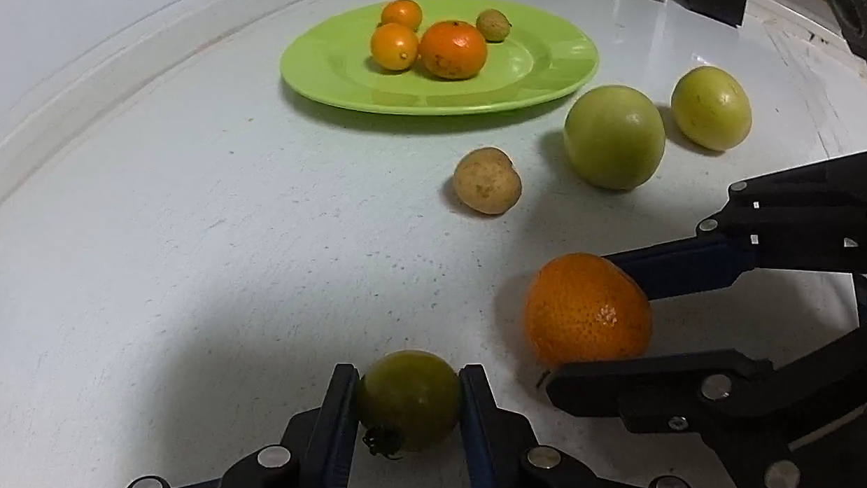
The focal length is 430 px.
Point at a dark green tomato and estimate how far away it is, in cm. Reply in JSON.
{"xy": [406, 400], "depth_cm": 10.2}
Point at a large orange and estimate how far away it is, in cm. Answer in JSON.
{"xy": [586, 311], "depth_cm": 10.7}
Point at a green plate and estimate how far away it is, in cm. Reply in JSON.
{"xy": [546, 59], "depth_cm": 26.0}
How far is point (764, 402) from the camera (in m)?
0.060
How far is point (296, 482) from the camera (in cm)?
7.3
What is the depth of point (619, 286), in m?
0.111
